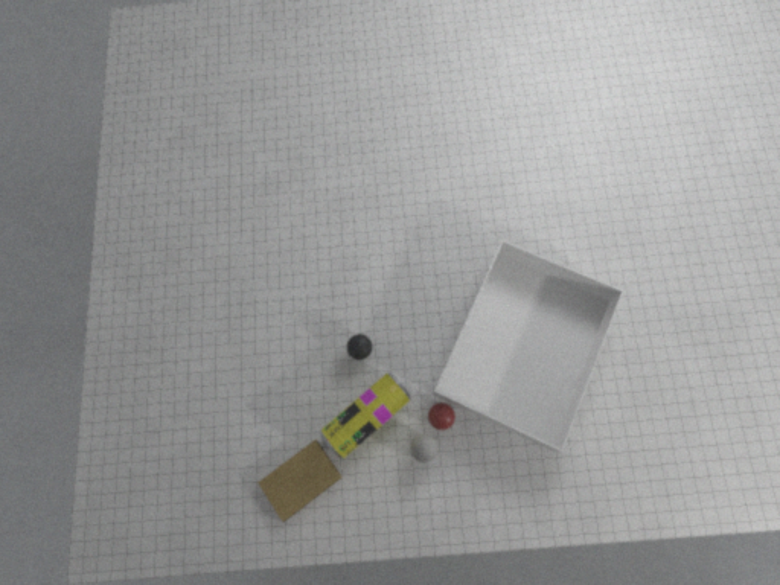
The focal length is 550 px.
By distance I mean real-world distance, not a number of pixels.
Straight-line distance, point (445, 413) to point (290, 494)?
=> Approx. 9.8 inches.
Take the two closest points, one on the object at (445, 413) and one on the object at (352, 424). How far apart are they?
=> Approx. 1.2 inches.
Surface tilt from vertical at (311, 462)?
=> Approx. 90 degrees.
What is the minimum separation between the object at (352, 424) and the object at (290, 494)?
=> Approx. 0.5 inches.
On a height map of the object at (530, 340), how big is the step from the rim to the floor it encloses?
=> Approx. 2.1 inches.
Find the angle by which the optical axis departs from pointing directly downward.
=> Approx. 16 degrees.
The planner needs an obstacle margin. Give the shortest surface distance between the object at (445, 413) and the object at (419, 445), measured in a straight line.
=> Approx. 0.5 inches.
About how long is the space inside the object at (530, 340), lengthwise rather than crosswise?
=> Approx. 9.7 inches.
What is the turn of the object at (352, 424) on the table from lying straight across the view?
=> Approx. 41 degrees.
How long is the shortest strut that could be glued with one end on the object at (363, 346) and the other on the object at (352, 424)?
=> Approx. 1.5 inches.
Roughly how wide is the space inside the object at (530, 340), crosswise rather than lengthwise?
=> Approx. 7.3 inches.
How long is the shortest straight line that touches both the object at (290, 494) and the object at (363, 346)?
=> Approx. 5.1 inches.
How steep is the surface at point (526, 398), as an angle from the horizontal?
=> Approx. 0 degrees.
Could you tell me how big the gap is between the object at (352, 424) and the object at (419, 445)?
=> Approx. 1.7 inches.
